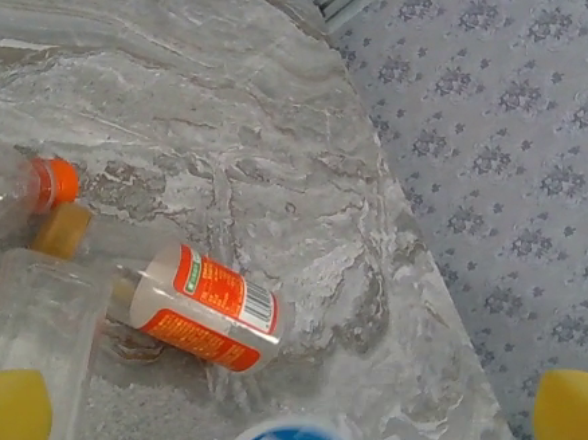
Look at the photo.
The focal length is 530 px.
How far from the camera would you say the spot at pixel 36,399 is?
9.0 centimeters
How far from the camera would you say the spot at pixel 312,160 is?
55.6 centimeters
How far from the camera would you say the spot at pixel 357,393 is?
46.9 centimeters
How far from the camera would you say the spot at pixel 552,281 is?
65.7 centimeters
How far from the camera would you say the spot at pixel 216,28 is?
52.0 centimeters
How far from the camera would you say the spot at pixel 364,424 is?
46.0 centimeters
